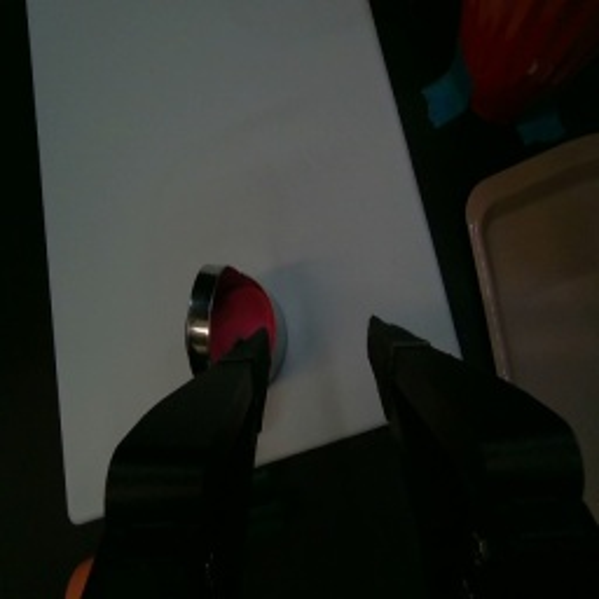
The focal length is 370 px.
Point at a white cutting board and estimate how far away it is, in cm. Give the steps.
Pixel: (265, 141)
Edge pixels: (50, 261), (426, 230)
Span in pixels = sqrt((426 - 50)^2 + (261 - 230)^2) = 377 px
Physical span: about 27.0 cm
Depth = focal length * physical span / span in pixels = 370 * 27.0 / 377 = 26.5 cm
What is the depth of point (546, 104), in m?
0.223
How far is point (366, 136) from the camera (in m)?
0.242
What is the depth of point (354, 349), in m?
0.225
